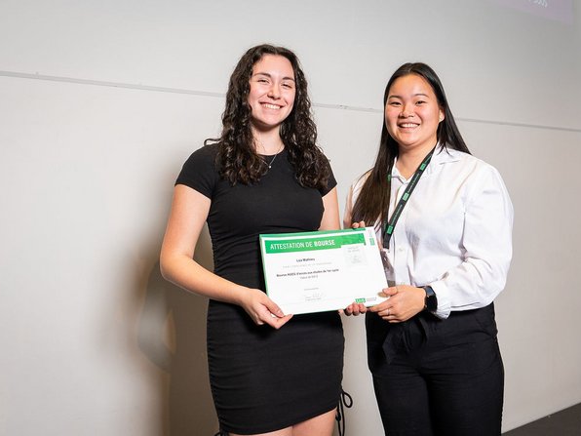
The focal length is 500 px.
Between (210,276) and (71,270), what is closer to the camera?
(210,276)

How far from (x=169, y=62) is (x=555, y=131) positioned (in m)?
2.66

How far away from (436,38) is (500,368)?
2.05 metres

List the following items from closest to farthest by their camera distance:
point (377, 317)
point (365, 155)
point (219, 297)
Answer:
point (219, 297)
point (377, 317)
point (365, 155)

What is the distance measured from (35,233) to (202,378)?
2.90ft

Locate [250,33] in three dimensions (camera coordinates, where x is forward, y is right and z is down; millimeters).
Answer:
(2203, -179, -815)

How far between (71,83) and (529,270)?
2.81 metres

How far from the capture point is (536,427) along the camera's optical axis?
3.04 meters

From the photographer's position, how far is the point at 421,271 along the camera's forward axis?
1406 millimetres

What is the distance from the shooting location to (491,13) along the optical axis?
307cm

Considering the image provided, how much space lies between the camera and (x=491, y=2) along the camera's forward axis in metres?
3.08

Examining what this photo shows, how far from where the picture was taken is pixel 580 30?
11.6 ft

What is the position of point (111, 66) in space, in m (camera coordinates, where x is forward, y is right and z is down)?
(1.87, -0.67, -0.57)

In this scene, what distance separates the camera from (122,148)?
6.23 feet

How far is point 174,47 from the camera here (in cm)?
200

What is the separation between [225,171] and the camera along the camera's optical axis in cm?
130

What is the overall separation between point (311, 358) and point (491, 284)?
524mm

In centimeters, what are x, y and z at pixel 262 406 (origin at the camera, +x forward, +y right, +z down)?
(127, -7, 48)

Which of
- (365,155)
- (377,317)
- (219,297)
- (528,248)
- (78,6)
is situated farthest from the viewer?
(528,248)

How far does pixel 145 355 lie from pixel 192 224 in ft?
2.99

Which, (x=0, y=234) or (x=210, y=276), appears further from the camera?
(x=0, y=234)

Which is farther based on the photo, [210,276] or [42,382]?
[42,382]

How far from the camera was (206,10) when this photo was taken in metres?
2.08
